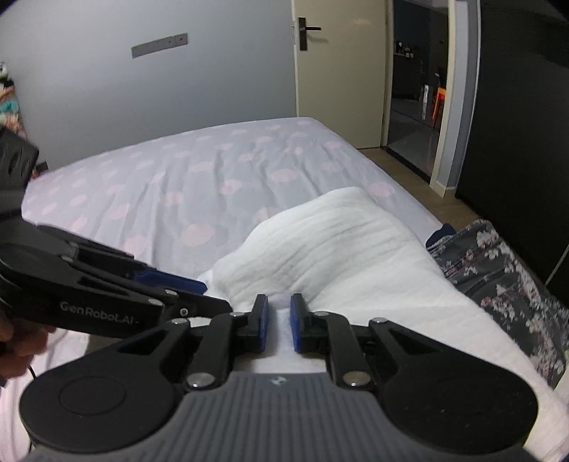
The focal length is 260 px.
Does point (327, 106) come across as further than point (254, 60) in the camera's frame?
Yes

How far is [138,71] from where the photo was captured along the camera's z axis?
1.32 metres

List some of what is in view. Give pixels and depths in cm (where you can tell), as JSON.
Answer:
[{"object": "dark floral cloth", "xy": [497, 277], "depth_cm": 20.1}, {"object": "doorway", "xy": [415, 89], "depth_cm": 315.5}, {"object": "white ribbed towel", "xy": [337, 242]}]

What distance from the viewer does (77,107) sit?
134.6 centimetres

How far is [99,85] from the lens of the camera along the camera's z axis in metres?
1.30

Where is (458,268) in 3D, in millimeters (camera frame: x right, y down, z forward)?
(185, 38, 220)

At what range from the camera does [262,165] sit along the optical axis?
2.354ft

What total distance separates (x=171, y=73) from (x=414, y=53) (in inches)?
141.26

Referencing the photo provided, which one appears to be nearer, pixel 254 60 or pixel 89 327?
pixel 89 327

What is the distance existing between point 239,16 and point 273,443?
1.82 metres

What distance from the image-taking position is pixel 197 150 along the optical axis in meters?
0.86

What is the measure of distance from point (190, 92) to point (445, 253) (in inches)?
67.99

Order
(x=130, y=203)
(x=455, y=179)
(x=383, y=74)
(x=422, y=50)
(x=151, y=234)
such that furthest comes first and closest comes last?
(x=422, y=50) → (x=383, y=74) → (x=455, y=179) → (x=130, y=203) → (x=151, y=234)

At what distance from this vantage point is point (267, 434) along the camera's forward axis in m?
0.04

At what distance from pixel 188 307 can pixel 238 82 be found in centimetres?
168.3

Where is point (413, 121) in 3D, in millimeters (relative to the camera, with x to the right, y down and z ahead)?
(1611, -1324, 2640)

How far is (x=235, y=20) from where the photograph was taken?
3.989 feet

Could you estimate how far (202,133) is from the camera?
3.413ft
